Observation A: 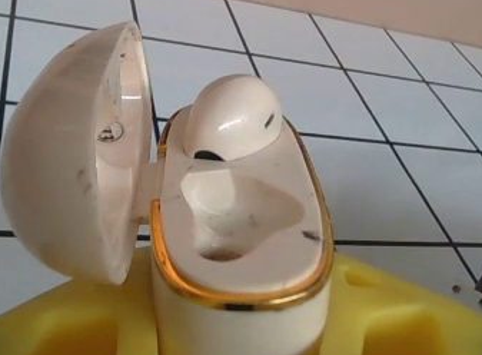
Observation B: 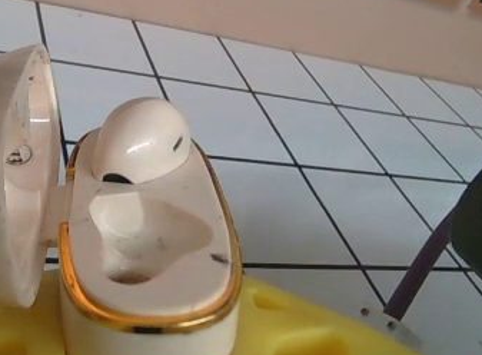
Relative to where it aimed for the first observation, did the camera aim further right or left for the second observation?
right
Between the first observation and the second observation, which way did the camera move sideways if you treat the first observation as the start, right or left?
right
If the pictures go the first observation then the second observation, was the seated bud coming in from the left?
no
